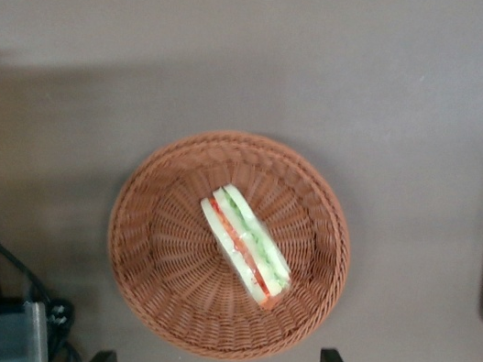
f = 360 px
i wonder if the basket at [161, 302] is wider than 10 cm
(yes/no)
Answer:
yes
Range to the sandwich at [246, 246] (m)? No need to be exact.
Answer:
roughly 0.39 m
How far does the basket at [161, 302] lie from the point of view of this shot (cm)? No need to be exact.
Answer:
roughly 48 cm
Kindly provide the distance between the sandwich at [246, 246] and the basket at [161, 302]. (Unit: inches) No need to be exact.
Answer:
roughly 7 in
